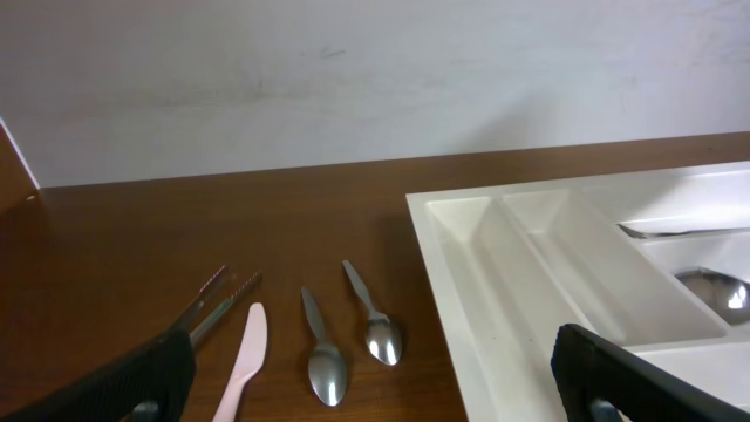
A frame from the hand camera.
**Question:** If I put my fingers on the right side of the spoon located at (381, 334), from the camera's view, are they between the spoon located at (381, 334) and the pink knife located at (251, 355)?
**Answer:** no

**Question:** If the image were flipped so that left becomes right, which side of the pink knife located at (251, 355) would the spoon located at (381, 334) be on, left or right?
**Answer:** left

